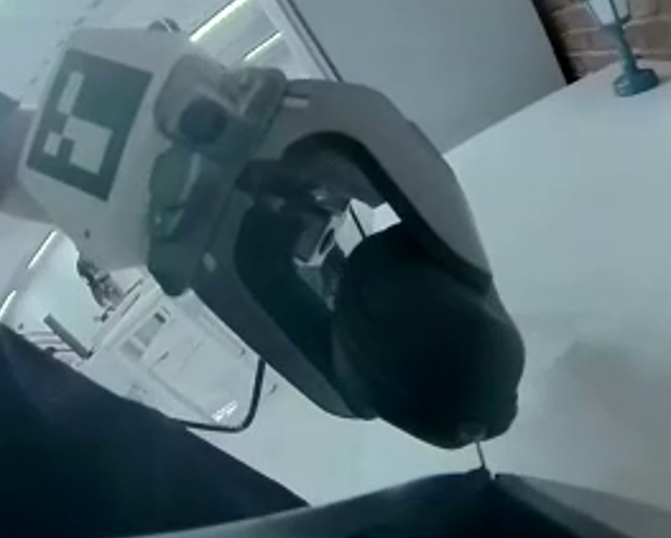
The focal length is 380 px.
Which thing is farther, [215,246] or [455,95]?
[455,95]

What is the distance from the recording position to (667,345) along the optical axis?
151mm

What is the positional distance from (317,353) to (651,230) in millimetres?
251

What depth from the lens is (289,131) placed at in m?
0.16

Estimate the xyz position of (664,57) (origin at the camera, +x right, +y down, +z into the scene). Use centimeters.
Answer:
(53.1, -39.5, 45.5)

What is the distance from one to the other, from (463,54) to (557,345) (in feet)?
2.70

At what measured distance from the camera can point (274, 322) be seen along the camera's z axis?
15.9 cm

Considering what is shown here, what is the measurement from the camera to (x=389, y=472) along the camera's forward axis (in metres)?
0.23

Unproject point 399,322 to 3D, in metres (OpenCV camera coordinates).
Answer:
(0.019, 0.016, 0.117)

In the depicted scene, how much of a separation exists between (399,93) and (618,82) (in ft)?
1.70

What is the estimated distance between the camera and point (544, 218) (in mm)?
327

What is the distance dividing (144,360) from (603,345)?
8.756ft

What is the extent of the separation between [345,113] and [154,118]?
0.241 feet

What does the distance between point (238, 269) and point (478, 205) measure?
357 millimetres

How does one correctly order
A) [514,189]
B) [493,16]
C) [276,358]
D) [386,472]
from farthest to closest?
[493,16]
[514,189]
[386,472]
[276,358]

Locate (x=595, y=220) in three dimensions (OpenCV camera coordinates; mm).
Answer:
(214, -44, 272)

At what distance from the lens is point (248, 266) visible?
170 mm

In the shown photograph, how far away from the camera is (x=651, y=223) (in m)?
0.22

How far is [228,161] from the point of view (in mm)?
164

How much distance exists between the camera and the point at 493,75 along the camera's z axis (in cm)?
81.4

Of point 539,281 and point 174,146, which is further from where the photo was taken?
point 539,281

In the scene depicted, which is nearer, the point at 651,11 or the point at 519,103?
the point at 651,11

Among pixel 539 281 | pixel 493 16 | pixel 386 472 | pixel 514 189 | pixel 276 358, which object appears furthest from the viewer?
pixel 493 16
